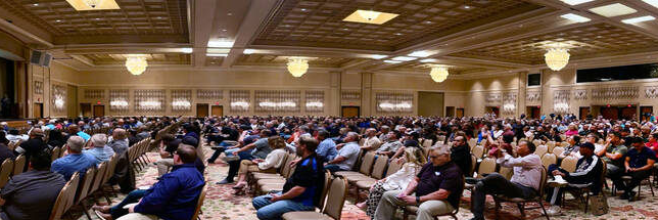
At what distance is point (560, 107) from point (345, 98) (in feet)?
43.4

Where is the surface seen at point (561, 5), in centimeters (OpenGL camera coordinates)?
(604, 278, -1452)

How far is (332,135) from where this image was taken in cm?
1438

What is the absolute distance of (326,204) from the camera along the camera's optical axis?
5604mm

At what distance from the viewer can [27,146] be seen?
274 inches

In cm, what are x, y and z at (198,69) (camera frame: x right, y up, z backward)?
(-835, 259, -3236)

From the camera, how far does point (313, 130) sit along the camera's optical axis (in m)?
12.0

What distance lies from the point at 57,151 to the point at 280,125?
9976 millimetres

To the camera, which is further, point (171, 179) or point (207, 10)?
point (207, 10)

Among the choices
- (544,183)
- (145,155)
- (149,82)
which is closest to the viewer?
(544,183)

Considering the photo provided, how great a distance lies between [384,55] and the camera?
2582 cm

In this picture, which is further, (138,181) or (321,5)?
(321,5)

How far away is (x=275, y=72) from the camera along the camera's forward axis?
3413 centimetres

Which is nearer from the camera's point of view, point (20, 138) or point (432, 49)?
point (20, 138)

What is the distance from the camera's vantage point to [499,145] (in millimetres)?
9854

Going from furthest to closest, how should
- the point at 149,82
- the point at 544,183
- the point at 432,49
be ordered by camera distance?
1. the point at 149,82
2. the point at 432,49
3. the point at 544,183

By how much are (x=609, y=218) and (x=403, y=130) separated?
7.14m

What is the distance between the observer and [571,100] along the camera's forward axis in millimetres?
33125

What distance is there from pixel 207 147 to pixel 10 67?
35.8 ft

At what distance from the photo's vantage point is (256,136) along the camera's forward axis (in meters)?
11.7

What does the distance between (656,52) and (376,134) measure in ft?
67.3

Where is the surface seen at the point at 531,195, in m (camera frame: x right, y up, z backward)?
(2.44, -1.04, -6.84)

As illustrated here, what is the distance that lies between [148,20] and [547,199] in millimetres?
13743
